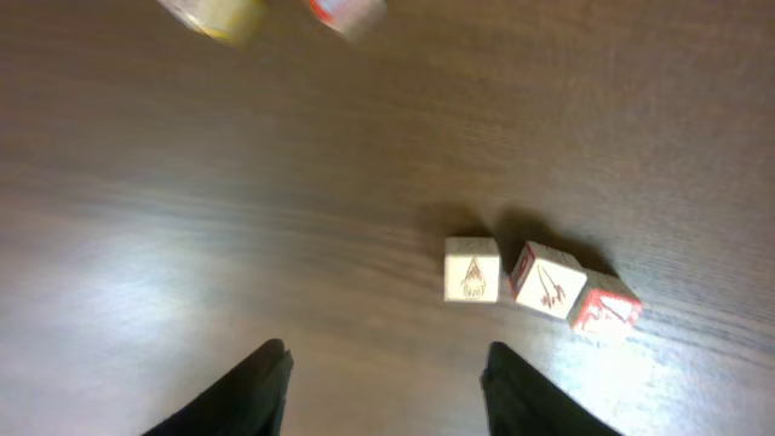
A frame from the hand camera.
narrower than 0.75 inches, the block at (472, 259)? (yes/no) No
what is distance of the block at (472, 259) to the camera 22.8 centimetres
